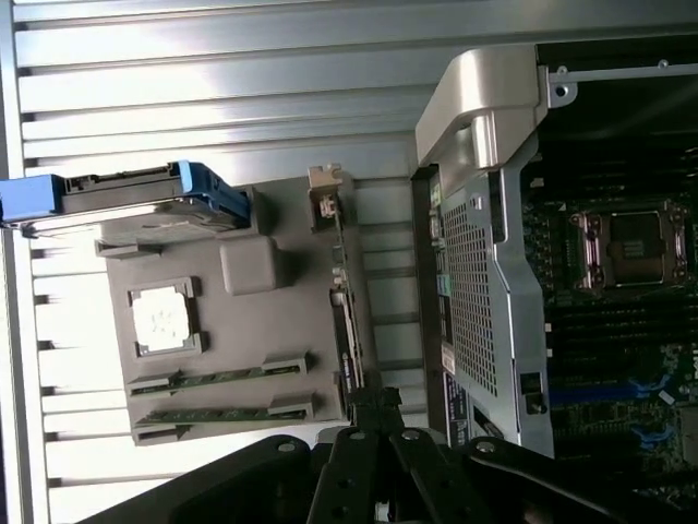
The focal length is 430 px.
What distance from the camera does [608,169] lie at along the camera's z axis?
1.157 ft

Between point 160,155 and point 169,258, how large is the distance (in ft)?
0.30

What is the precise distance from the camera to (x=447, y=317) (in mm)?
327

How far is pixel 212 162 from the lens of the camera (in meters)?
0.37

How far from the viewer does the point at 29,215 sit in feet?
0.69

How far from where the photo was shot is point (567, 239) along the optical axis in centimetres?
35.4

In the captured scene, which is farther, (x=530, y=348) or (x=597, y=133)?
(x=597, y=133)

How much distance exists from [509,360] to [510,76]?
0.14 metres

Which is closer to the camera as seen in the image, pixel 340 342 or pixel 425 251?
pixel 340 342

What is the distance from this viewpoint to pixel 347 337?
0.29 meters

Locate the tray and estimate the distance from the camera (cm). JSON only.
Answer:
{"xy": [284, 317], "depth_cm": 36.3}

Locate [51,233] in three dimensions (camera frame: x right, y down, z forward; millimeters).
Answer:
(-163, -19, 234)

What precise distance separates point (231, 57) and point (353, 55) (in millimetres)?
107

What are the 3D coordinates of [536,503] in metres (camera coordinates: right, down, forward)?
(0.038, 0.048, 0.086)

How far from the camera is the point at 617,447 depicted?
0.35m

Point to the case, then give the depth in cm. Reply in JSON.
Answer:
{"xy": [480, 272], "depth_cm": 24.1}

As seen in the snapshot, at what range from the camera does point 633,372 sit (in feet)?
1.16

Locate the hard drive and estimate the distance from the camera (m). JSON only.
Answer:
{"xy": [142, 197], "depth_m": 0.218}

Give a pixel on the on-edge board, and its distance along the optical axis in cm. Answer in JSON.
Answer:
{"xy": [340, 326], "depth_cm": 29.0}

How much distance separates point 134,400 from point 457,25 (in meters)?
0.42

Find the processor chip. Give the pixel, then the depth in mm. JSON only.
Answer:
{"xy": [165, 319], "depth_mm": 349}

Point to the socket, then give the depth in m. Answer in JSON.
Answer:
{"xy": [633, 246], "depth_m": 0.352}

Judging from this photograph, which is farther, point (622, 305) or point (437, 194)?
point (622, 305)
